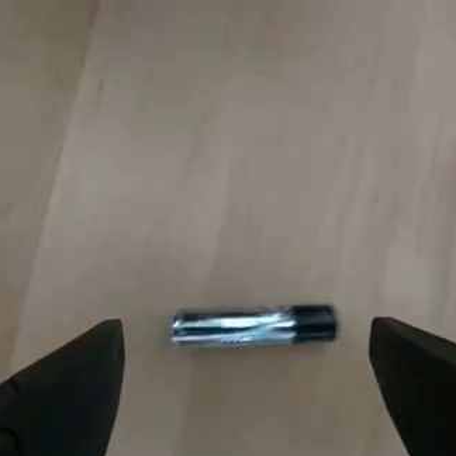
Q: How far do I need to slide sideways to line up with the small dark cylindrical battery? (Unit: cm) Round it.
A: Right: 1cm.
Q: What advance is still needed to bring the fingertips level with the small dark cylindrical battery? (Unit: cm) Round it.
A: 1cm.
